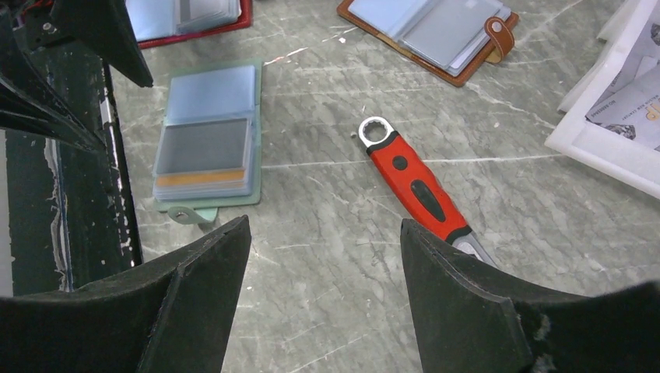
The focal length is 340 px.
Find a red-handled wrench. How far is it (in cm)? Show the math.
Pixel: (408, 176)
Edges: (407, 209), (440, 185)
Span in the image = √((440 - 407)² + (209 - 185)²) = 41 px
Actual span ≈ 3.4 cm
Depth = focal length · actual span / span in the image = 340 · 3.4 / 41 = 28.2 cm
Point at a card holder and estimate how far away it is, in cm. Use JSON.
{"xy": [498, 47], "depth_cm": 30.8}
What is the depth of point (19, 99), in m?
0.200
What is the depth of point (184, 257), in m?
0.097
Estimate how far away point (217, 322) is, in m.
0.110
